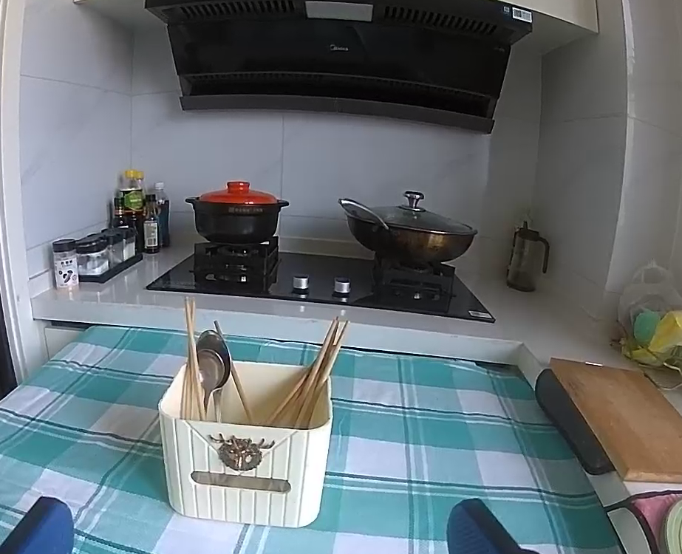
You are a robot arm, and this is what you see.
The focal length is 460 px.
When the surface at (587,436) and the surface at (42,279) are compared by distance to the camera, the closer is the surface at (587,436).
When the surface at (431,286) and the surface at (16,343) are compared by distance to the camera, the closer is the surface at (16,343).
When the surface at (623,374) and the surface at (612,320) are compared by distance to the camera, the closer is the surface at (623,374).
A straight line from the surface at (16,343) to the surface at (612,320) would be 1240 mm long.
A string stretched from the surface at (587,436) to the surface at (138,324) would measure 762 mm.
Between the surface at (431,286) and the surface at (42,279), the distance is 837 mm.
